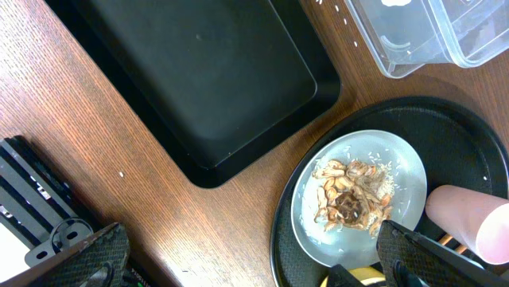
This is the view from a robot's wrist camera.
For the pink cup, the stationary target, which direction must the plate at (343, 246) be moved horizontally in the image? Right.
Image-space vertical direction needed to move the pink cup onto the black tray at (448, 134): up or down? Up.
Considering the location of the plate at (343, 246), what displacement along the camera's left/right, up/down and forward/back would the black tray at (448, 134) need to reach it? Left 5.7 inches, down 6.1 inches, forward 0.0 inches.
